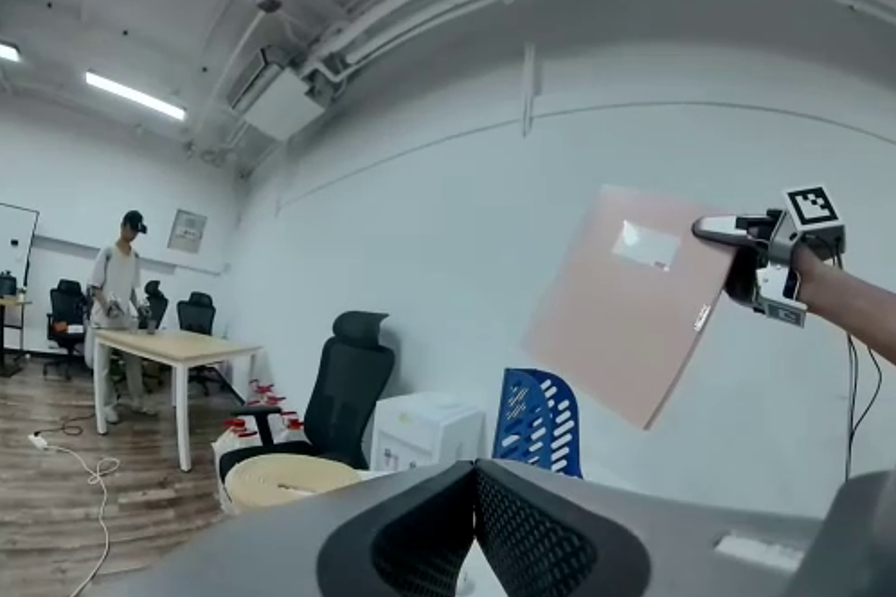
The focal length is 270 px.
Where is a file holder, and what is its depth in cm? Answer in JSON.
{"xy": [537, 421], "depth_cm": 44.8}
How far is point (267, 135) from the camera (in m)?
2.510
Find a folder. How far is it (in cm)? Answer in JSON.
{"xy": [632, 302], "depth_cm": 35.5}
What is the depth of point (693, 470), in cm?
68.8
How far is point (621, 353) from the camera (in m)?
0.349
